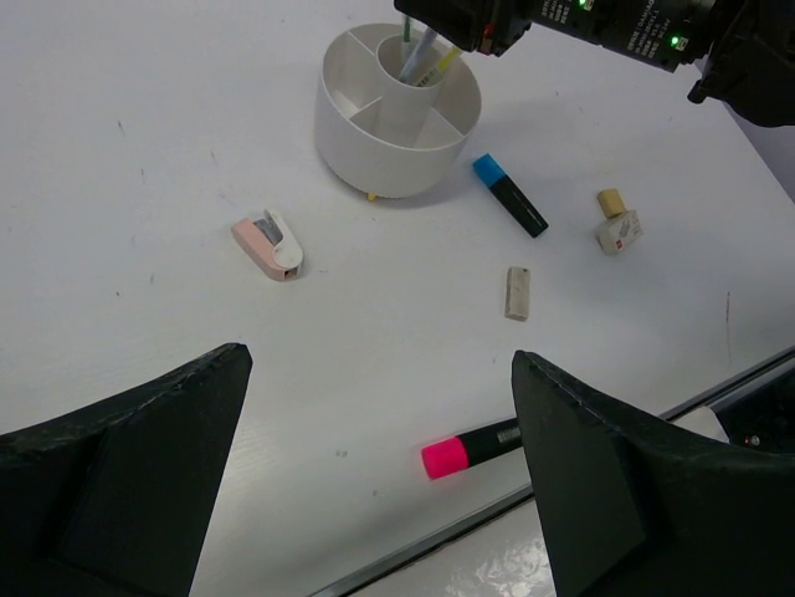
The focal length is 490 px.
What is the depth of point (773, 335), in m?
0.565
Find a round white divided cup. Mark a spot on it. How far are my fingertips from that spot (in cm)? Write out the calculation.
Where the fingertips would meet: at (377, 358), depth ~ 14.9 cm
Round white divided cup: at (363, 112), depth ~ 40.9 cm
Ahead = object depth - fingertip depth = 40.9 - 14.9 = 26.0 cm
Right of the fingertips ~ -2.3 cm
Down from the fingertips ~ -17.7 cm
Total distance = sqrt(ahead**2 + right**2 + down**2) = sqrt(26.0**2 + (-2.3)**2 + (-17.7)**2) = 31.5 cm
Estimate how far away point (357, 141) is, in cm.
40.9
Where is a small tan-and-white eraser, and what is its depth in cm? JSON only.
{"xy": [517, 299], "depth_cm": 48.0}
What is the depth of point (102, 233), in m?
0.405
